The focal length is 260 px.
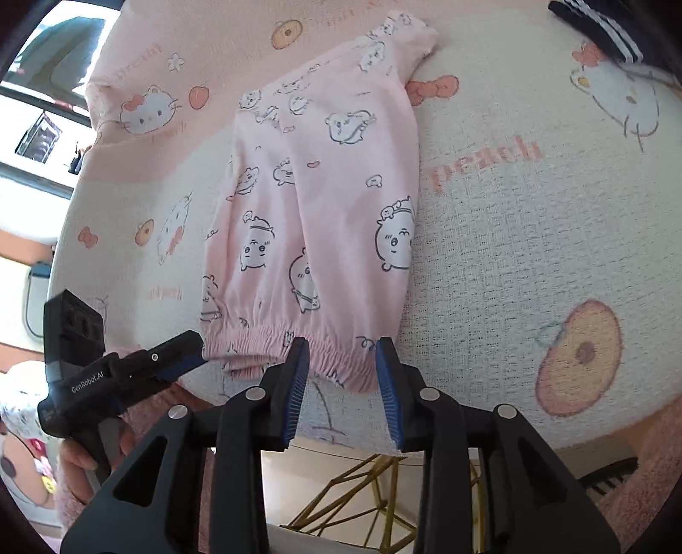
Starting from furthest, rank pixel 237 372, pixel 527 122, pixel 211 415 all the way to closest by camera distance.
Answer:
pixel 237 372
pixel 527 122
pixel 211 415

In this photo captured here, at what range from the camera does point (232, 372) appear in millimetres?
181

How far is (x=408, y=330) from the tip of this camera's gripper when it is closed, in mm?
36

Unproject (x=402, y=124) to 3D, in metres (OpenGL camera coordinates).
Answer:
(0.039, 0.098, -0.137)

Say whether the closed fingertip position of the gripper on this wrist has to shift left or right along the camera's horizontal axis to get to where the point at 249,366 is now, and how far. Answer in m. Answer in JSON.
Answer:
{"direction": "left", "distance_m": 0.063}

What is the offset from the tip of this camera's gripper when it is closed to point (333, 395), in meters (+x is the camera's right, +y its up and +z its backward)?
(-0.005, -0.030, -0.017)

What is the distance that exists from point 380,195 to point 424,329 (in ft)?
0.238

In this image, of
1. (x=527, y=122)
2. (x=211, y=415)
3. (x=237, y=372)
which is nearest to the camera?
(x=211, y=415)

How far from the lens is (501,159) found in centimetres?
10.6

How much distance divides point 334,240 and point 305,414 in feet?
0.364

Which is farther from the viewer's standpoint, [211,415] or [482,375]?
[482,375]

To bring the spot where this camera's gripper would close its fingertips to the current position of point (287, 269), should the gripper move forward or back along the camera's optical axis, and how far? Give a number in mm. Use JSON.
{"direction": "forward", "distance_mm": 30}

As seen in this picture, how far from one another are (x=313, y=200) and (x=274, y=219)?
0.042 metres

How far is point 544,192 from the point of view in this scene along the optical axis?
0.092m

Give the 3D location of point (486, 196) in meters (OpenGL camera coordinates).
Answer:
(0.072, 0.043, -0.110)

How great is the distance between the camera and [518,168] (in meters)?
0.101

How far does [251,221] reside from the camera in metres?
0.187

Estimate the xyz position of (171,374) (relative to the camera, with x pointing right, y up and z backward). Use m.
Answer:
(-0.112, -0.061, -0.141)

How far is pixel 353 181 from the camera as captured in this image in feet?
0.464

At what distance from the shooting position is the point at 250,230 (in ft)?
0.605

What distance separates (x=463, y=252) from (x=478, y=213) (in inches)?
0.83

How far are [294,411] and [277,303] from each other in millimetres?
86

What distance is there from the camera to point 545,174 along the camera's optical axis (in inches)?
3.61

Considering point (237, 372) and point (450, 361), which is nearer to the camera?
point (450, 361)

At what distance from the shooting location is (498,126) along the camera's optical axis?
0.108 meters
